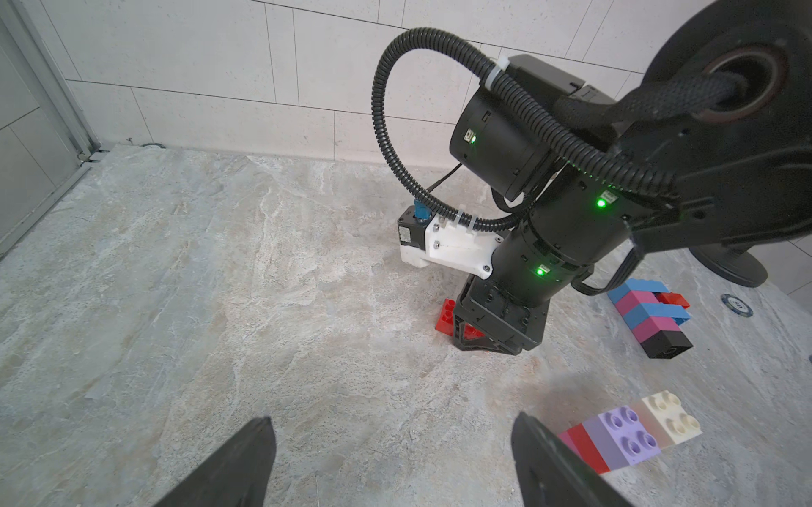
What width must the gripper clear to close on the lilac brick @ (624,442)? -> 37 mm
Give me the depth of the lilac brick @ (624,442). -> 200 mm
